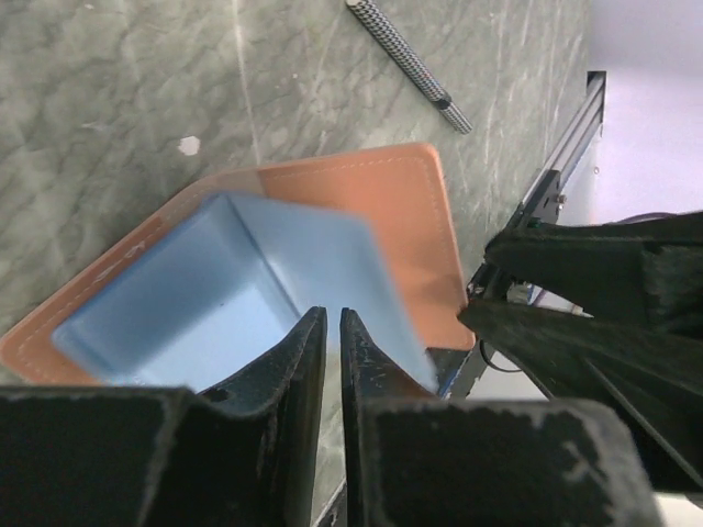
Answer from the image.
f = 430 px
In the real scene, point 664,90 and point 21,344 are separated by 66 cm, point to point.
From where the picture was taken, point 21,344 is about 12 cm away.
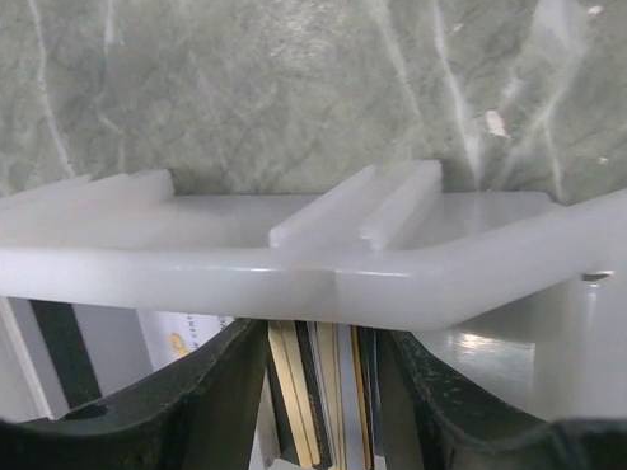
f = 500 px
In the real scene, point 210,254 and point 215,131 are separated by 7 cm, point to point.
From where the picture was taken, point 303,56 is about 14 cm away.
